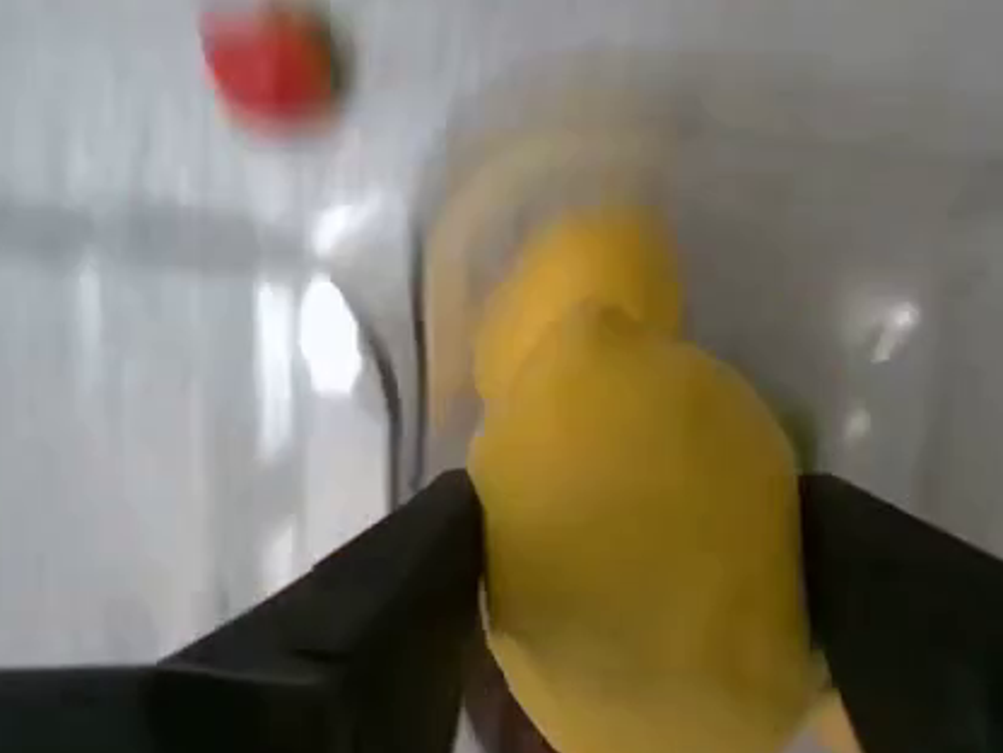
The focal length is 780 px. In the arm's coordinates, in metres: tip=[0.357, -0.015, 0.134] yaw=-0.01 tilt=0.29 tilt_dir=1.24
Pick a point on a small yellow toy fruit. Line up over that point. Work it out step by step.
Small yellow toy fruit: at (640, 549)
Going straight down, the gripper lands at: (641, 512)
Gap right in the image ≈ -0.003 m
Gap up in the image ≈ 0.001 m
Image right, in the arm's axes = (cos(yaw), sin(yaw)) = (cos(-0.01), sin(-0.01)) = (1.000, -0.010)
Image up, in the arm's axes = (-sin(yaw), cos(yaw)) = (0.010, 1.000)
Move = gap right * image right + gap up * image up = -0.003 * (1.000, -0.010) + 0.001 * (0.010, 1.000) = (-0.003, 0.001) m
New position = tip + move = (0.357, -0.015) + (-0.003, 0.001) = (0.354, -0.014) m
Distance to move = sqrt((-0.003)^2 + 0.001^2) = 0.003 m
Lined up before moving (within 0.02 m)? 0.003 < 0.02, so yes
